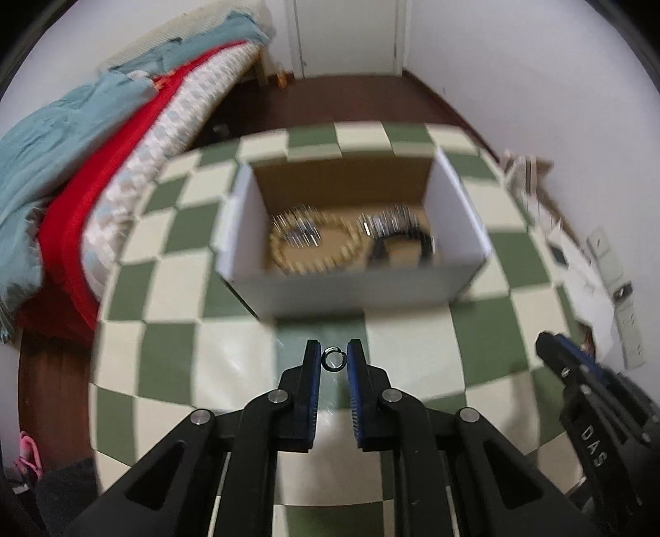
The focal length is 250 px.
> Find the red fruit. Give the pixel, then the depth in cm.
I don't see a red fruit.
> Locate the checkered table and estimate the distance from the camera (cm).
(412, 338), 19.2 cm
> Tell me how far into the scene the spot at pixel (395, 226) sits, measured from the camera. [cm] Answer in a sentence.
Its depth is about 24.1 cm.
> Give the pixel coordinates of a white box.
(354, 289)
